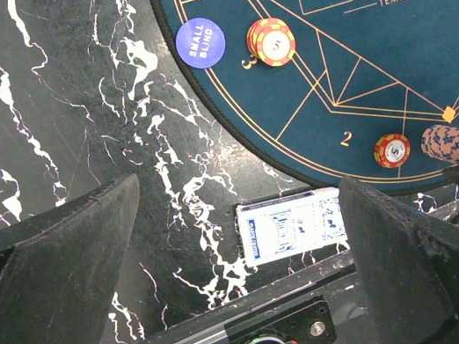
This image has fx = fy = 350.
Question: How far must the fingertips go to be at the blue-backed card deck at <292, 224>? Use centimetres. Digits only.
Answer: 25.0

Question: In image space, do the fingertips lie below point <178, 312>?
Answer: no

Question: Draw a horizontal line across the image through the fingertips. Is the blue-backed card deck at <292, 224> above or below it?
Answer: below

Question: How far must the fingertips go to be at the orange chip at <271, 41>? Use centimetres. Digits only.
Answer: 22.3

